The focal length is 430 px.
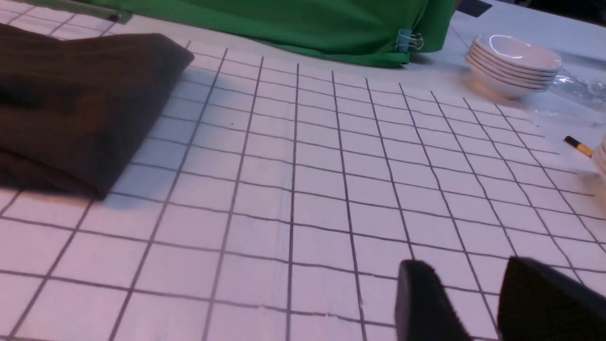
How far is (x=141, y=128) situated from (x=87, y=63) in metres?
0.09

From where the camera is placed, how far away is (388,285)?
11.67 inches

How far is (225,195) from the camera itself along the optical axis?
343mm

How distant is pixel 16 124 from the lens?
1.015 ft

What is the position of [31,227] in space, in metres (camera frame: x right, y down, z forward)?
(-0.183, 0.032, 0.281)

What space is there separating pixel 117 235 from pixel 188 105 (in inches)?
7.37

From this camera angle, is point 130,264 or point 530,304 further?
point 130,264

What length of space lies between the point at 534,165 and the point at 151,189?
15.50 inches

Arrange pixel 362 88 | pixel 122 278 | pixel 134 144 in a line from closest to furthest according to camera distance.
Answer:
pixel 122 278
pixel 134 144
pixel 362 88

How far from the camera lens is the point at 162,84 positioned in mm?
380

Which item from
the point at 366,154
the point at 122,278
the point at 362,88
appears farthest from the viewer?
the point at 362,88

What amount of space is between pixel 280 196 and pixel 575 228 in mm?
271

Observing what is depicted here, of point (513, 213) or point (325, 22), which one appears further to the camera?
point (325, 22)

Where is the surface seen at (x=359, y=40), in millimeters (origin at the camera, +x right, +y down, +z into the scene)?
(66, -192, 599)

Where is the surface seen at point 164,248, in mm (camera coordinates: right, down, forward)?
(-99, 47, 288)

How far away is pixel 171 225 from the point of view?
306 mm

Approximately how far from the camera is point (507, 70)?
1.869ft

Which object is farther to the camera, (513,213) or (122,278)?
(513,213)

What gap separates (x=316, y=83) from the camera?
0.54 m

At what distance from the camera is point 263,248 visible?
30.5 centimetres

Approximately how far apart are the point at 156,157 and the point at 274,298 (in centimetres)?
16.9

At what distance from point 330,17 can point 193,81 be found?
217mm

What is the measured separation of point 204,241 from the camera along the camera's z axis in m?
0.30
